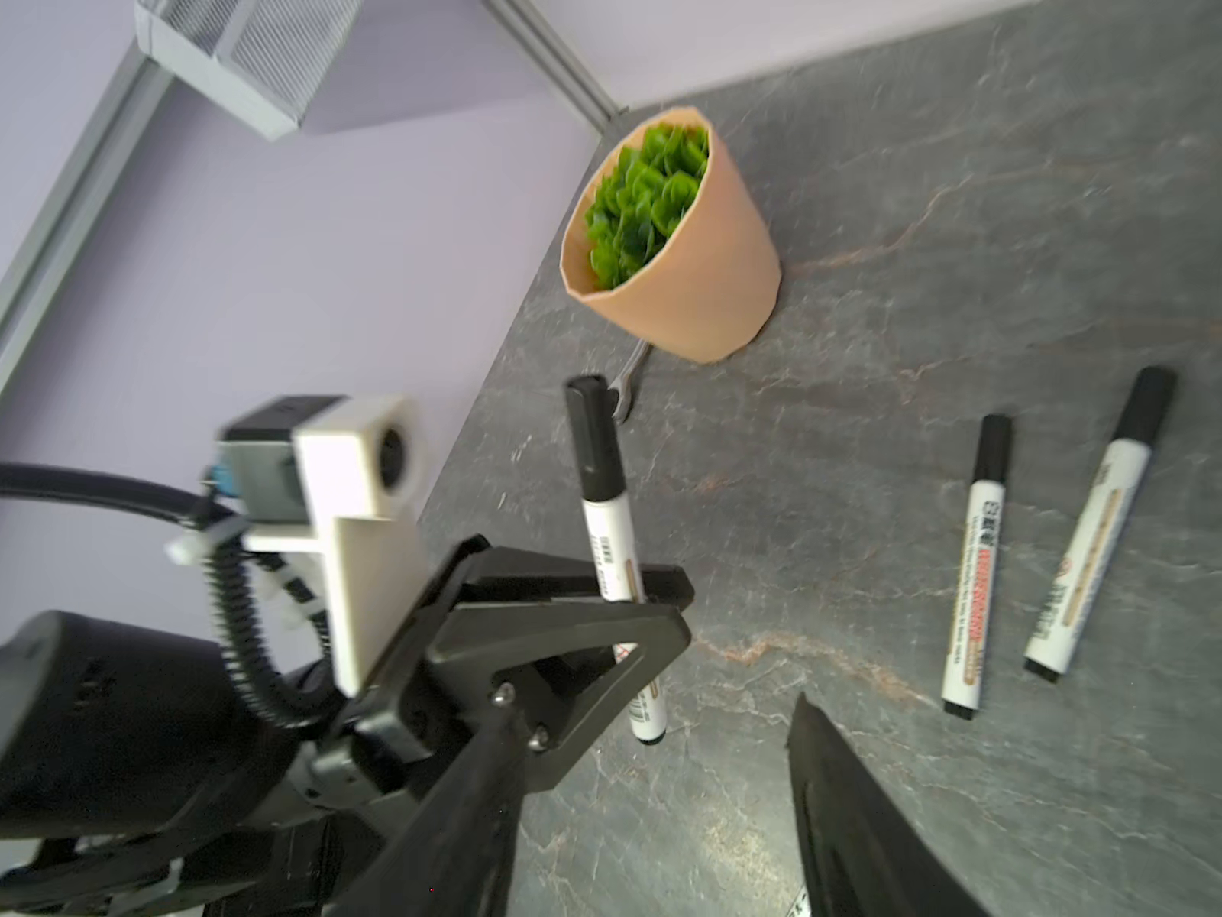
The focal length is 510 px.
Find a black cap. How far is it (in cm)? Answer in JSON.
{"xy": [1154, 387], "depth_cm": 22.5}
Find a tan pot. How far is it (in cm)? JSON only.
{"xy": [696, 303], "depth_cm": 34.3}
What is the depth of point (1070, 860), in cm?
20.2
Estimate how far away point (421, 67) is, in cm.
58.8
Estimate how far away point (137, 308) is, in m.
0.491
